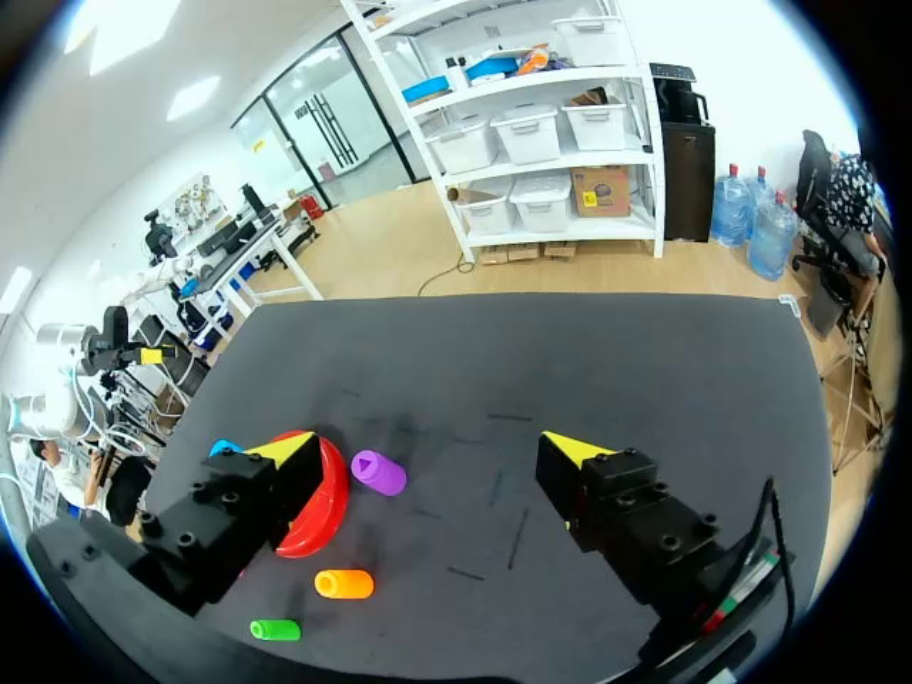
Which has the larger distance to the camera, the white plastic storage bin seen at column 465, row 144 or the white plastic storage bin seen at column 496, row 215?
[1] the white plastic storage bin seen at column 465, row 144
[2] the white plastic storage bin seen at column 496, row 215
2
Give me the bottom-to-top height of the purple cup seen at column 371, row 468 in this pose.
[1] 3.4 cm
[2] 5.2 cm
2
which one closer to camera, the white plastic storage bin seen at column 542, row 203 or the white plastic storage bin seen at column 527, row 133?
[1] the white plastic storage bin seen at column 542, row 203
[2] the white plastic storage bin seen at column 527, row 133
2
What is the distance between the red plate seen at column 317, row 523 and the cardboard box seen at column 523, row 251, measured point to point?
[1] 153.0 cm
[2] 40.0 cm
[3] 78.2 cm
1
